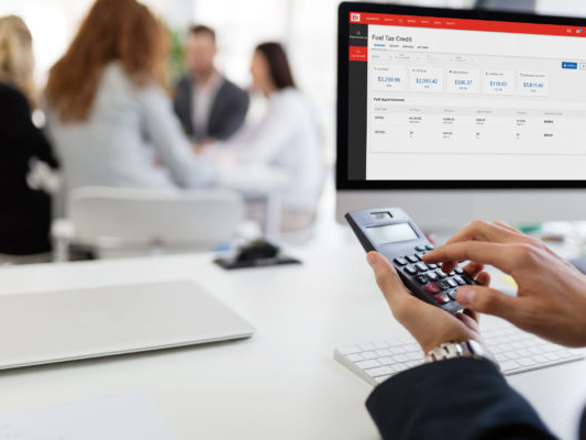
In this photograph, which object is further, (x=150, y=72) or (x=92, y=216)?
(x=150, y=72)

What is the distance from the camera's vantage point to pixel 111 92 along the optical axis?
204 centimetres

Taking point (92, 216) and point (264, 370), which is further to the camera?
point (92, 216)

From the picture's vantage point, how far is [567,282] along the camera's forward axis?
0.53m

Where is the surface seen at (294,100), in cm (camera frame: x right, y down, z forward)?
(1, -60, 300)

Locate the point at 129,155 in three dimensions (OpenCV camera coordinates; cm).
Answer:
(-59, -23, 215)

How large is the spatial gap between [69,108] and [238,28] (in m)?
3.86

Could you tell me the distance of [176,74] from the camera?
16.1ft

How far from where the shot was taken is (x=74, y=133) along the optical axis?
2.09m

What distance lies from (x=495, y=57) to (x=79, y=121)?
155 centimetres

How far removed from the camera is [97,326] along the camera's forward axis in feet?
2.42

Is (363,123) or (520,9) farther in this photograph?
(520,9)

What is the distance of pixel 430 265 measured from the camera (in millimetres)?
696

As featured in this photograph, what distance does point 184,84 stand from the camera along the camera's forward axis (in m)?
4.62

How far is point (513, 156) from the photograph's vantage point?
3.12 feet

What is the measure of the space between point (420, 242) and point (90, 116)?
160 cm

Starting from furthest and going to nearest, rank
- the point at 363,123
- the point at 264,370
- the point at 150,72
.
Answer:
the point at 150,72, the point at 363,123, the point at 264,370

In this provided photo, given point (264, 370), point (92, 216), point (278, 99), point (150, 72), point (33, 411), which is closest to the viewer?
point (33, 411)

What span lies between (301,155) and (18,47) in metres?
1.40

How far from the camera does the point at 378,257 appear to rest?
652 mm

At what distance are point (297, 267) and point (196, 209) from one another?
0.71 m

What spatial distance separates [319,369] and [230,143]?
3.51 meters

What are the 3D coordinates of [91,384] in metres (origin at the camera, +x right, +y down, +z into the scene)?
(-0.21, 0.17, 0.62)
